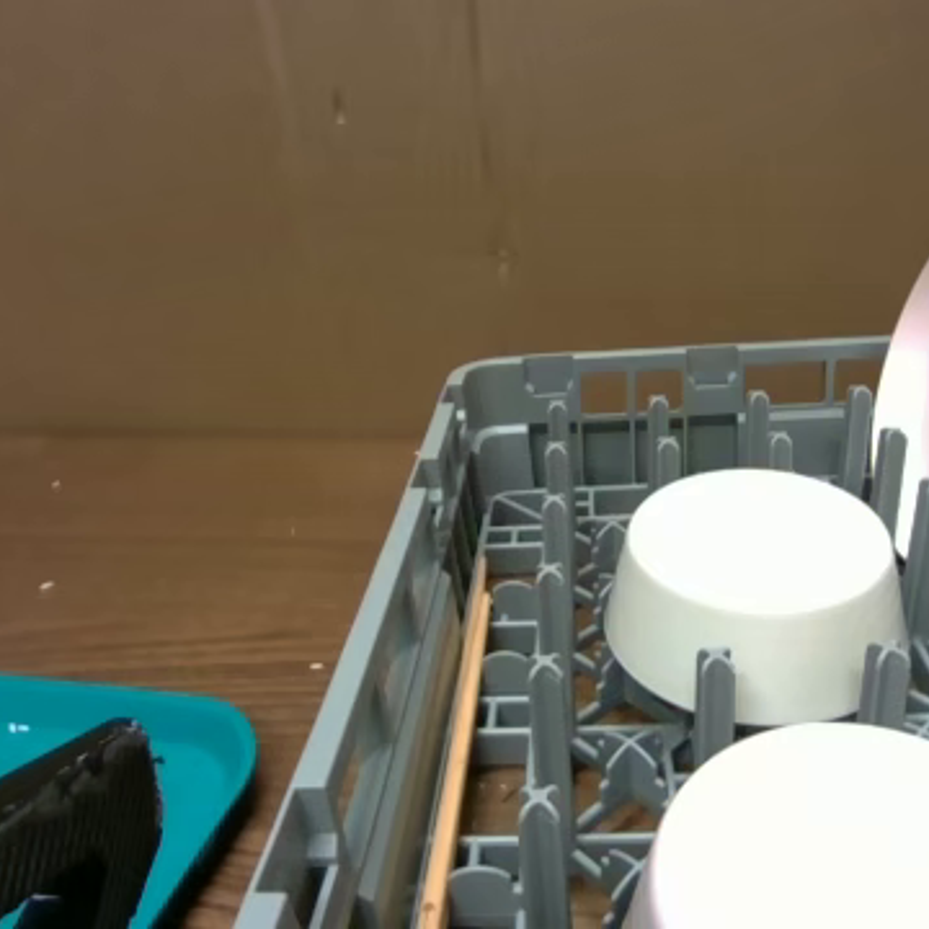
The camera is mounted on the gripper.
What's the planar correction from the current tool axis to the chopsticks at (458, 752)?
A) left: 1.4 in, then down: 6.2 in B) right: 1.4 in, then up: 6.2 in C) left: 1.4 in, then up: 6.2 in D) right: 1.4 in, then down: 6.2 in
A

